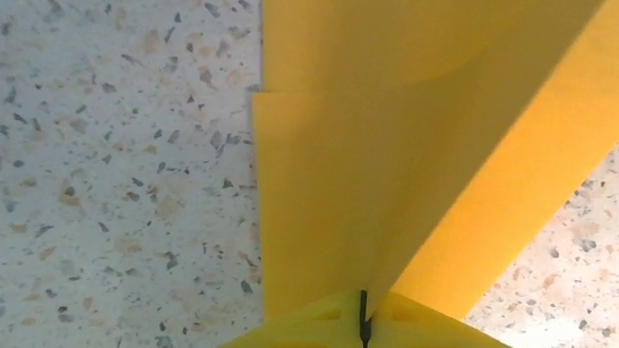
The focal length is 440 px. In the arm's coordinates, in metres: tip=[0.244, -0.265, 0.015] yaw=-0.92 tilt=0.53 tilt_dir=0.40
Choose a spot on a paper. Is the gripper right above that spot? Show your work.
Paper: at (424, 3)
Going straight down, the gripper lands at: (363, 306)
Offset right in the image ≈ 0.015 m
Offset up in the image ≈ 0.069 m
Image right, in the arm's axes = (cos(yaw), sin(yaw)) = (cos(-0.92), sin(-0.92)) = (0.606, -0.796)
Image up, in the arm's axes = (-sin(yaw), cos(yaw)) = (0.796, 0.606)
Move = offset right · image right + offset up · image up = 0.015 · (0.606, -0.796) + 0.069 · (0.796, 0.606) = (0.064, 0.030) m
Goal = tip + move = (0.244, -0.265) + (0.064, 0.030) = (0.308, -0.235) m
Length of the move = √(0.064² + 0.030²) = 0.071 m
Lined up (within 0.02 m)? 0.071 ≥ 0.02, so no
